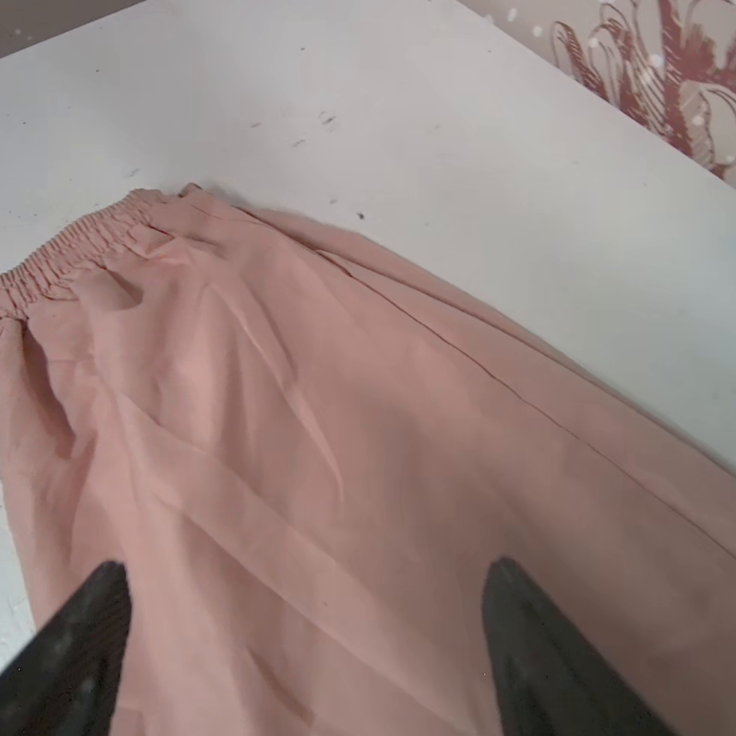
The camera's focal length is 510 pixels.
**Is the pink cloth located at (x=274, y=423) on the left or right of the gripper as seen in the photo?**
left

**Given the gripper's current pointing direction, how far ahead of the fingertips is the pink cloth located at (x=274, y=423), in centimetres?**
14.0 centimetres

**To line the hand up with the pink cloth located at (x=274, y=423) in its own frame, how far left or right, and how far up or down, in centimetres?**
left by 1.5 centimetres and down by 8.2 centimetres

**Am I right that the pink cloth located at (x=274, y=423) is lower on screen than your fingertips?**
no

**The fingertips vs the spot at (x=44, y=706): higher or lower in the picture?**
higher

